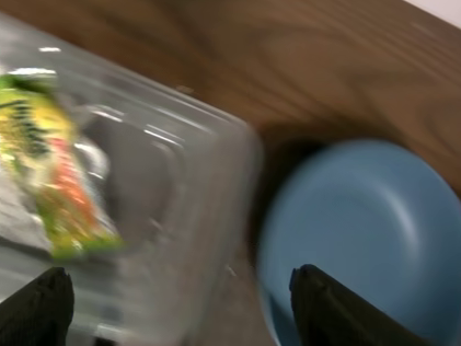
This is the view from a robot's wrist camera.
How far are the tips of the gripper jaws from the light blue bowl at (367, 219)? ~302 mm
